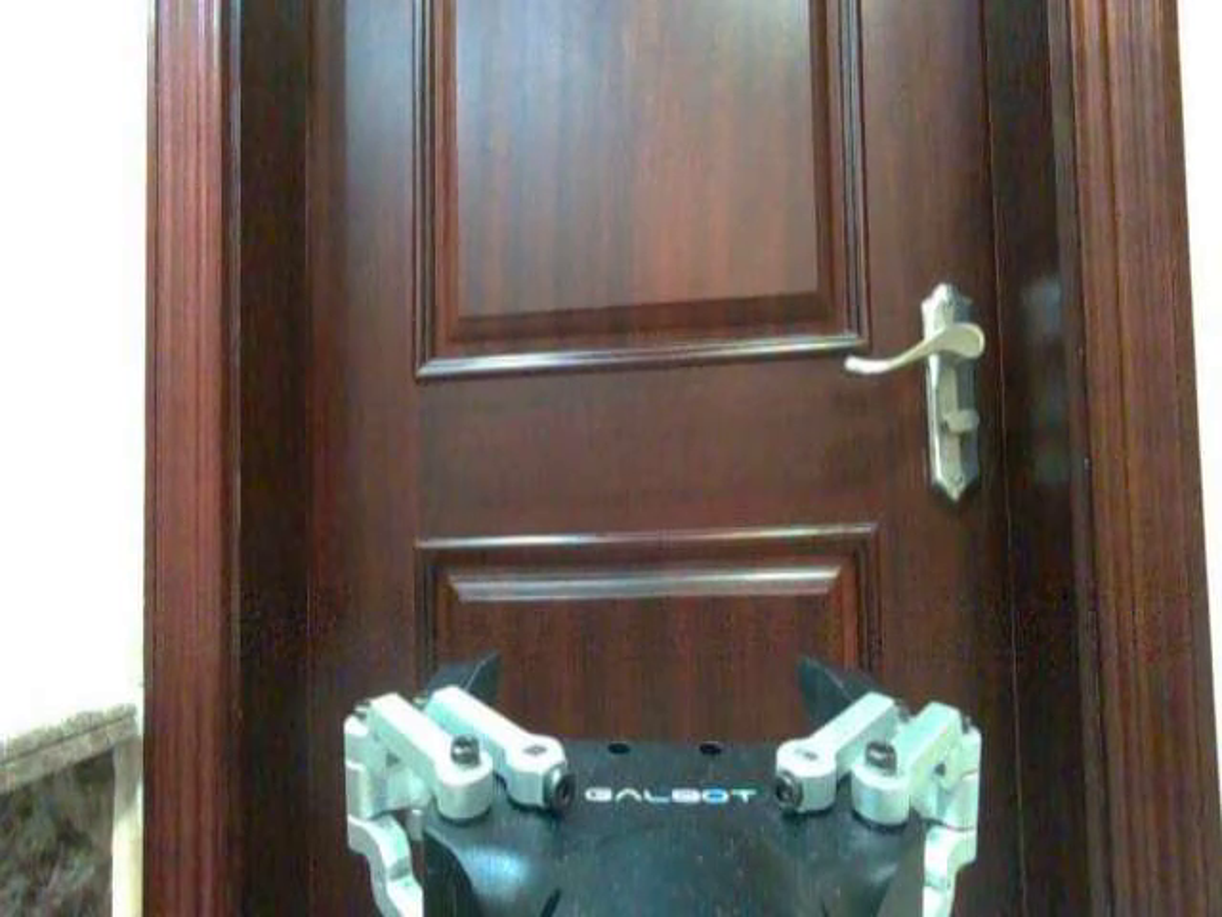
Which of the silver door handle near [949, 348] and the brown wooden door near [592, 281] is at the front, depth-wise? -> silver door handle
